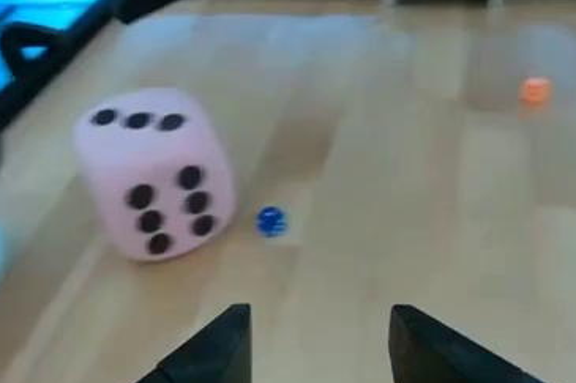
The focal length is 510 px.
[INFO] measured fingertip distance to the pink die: 0.19 m
